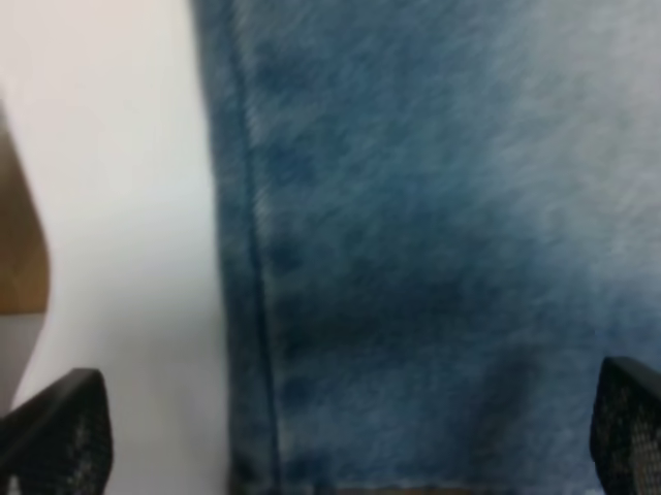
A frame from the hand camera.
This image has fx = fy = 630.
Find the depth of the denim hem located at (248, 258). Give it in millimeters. Around 129 mm.
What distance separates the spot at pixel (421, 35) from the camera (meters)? Close to 0.115 m.
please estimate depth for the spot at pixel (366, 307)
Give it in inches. Maybe 5.4 in.
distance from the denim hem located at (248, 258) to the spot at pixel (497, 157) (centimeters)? Just about 5.4 cm.
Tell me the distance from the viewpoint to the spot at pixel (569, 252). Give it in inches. 5.5 in, roughly.
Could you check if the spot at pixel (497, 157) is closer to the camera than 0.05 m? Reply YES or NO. NO.
